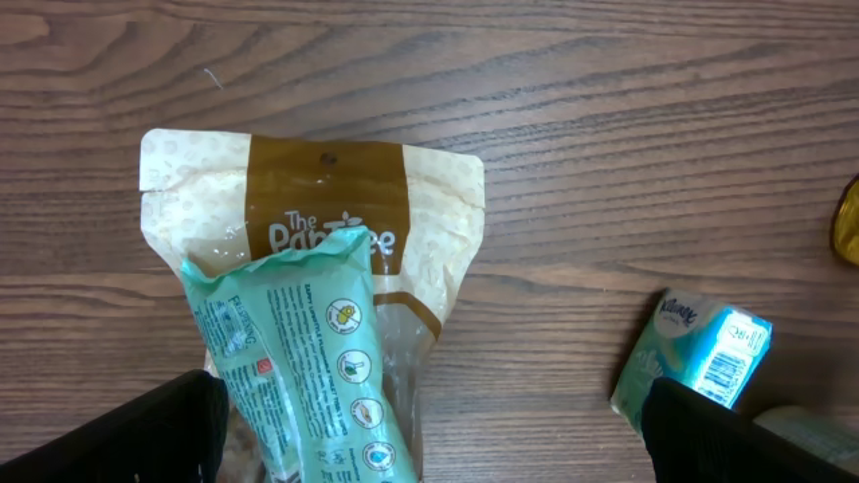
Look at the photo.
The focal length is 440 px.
<question>Setting something down next to the green packet at (285, 314) but not between the green packet at (285, 314) and the teal pack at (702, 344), which side of the green packet at (285, 314) should it go, left or right?</question>
<answer>left</answer>
<question>Measuring sideways from the teal pack, which edge of the frame, left or right, could a ruler reach only in the longest distance?</question>
<answer>left</answer>
<question>For someone facing the camera, would it be right to tell them the green packet at (285, 314) is on their left compared to the barcode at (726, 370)?</question>
<answer>no</answer>
